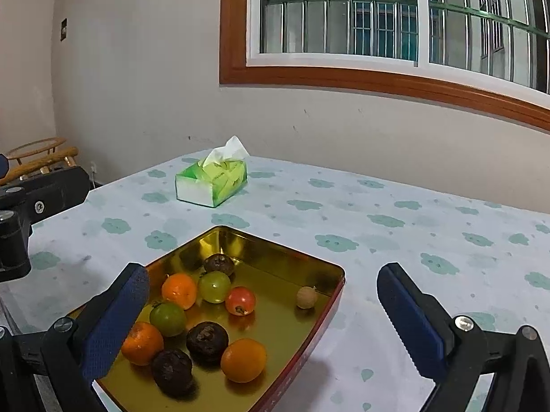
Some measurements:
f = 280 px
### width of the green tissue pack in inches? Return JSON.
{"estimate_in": 3.7}

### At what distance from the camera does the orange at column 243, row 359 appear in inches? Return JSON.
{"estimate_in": 7.3}

